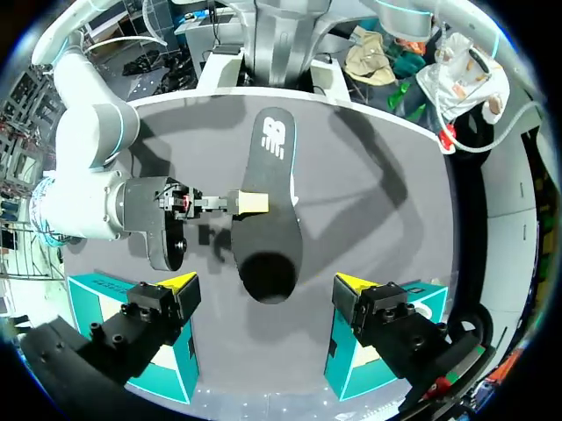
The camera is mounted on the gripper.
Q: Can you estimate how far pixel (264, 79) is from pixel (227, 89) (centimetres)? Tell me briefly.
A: About 36.4 cm apart.
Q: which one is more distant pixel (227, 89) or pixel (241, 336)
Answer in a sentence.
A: It's pixel (227, 89).
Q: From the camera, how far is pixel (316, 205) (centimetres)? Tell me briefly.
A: About 48.4 cm.
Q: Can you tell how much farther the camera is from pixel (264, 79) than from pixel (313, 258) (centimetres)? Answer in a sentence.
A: The gap is 30.4 cm.
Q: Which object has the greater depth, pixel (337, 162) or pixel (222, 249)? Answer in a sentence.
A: Pixel (337, 162) is more distant.
